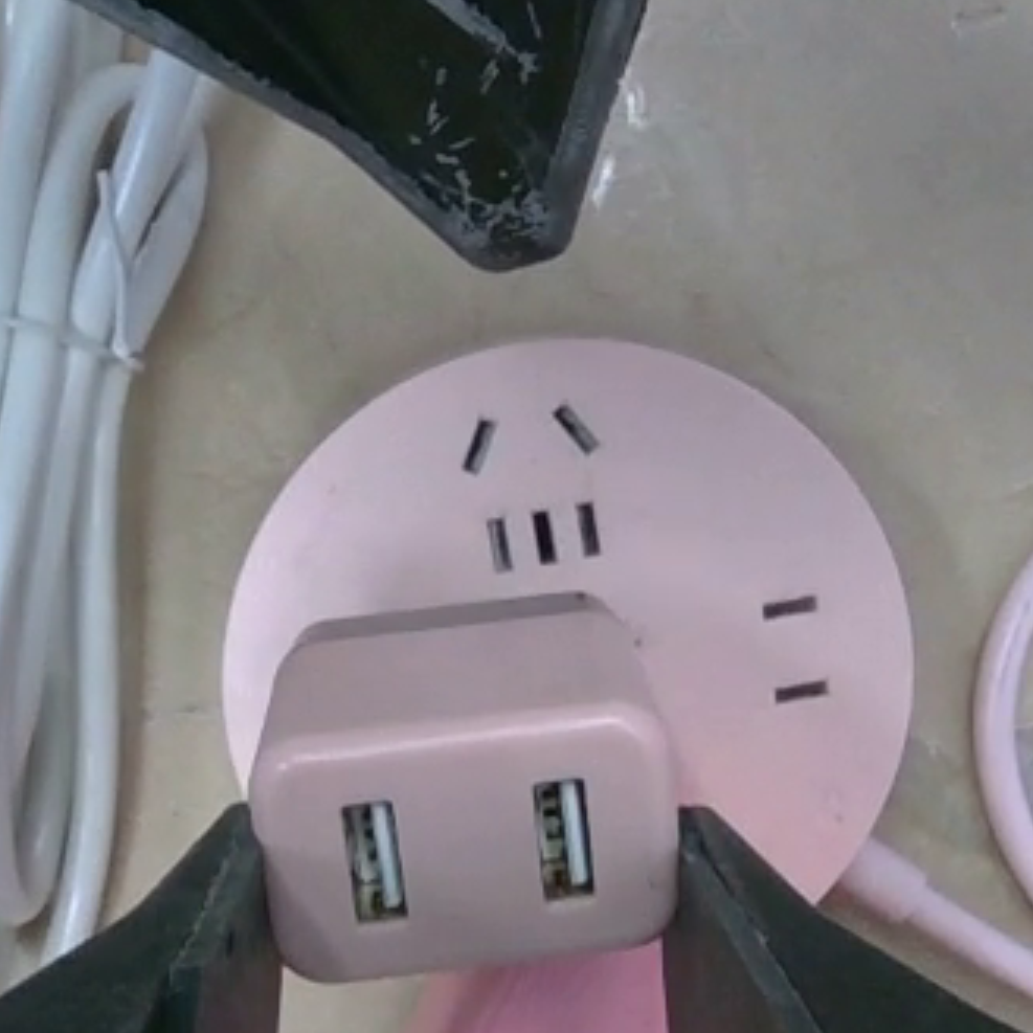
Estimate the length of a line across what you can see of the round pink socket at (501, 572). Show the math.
True size ≈ 9.5 cm
Endpoints: (265, 522), (913, 661)
Size in the image = √((913 - 265)² + (661 - 522)²) = 663 px
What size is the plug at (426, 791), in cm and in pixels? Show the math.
True size ≈ 3.9 cm
Endpoints: (252, 812), (670, 762)
Size in the image = √((670 - 252)² + (812 - 762)²) = 421 px
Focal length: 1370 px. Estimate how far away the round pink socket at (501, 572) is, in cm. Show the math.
Distance = focal length × true size / size in the image = 1370 × 9.5 / 663 = 19.6 cm
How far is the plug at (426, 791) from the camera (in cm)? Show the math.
Distance = focal length × true size / size in the image = 1370 × 3.9 / 421 = 12.7 cm
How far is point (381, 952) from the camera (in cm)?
12.9
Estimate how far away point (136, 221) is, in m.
0.204
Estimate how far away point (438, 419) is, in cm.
18.9
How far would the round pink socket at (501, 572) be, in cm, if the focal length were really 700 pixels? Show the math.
Distance = focal length × true size / size in the image = 700 × 9.5 / 663 = 10.0 cm
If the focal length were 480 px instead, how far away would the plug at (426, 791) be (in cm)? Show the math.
Distance = focal length × true size / size in the image = 480 × 3.9 / 421 = 4.4 cm
